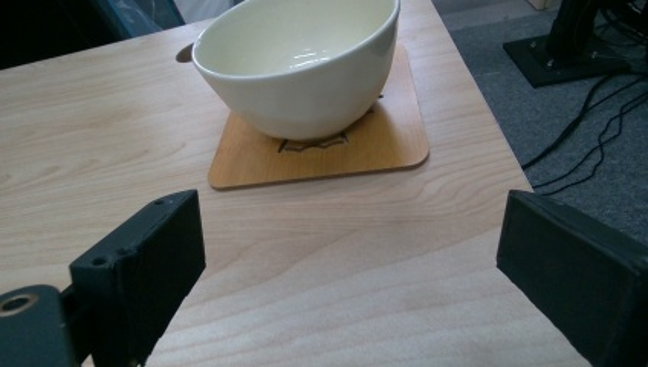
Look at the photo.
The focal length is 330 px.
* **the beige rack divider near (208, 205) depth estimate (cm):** Not visible
* **the spot at (583, 191) vs the coaster near (321, 144) depth delta (cm):** 64.8
